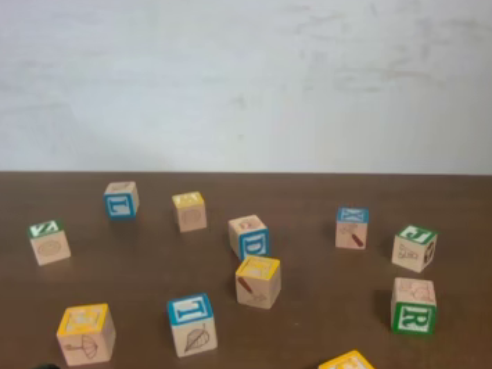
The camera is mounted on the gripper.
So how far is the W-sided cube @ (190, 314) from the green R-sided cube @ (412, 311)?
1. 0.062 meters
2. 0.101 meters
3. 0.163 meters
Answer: 3. 0.163 meters
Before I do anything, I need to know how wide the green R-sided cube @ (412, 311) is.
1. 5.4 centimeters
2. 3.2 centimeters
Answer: 2. 3.2 centimeters
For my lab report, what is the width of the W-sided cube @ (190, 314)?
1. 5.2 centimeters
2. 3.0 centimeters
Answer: 2. 3.0 centimeters
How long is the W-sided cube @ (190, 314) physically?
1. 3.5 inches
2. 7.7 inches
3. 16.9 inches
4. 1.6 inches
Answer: 4. 1.6 inches
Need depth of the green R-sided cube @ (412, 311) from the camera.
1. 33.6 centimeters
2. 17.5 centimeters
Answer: 1. 33.6 centimeters
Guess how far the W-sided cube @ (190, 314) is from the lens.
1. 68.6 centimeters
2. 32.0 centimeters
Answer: 2. 32.0 centimeters
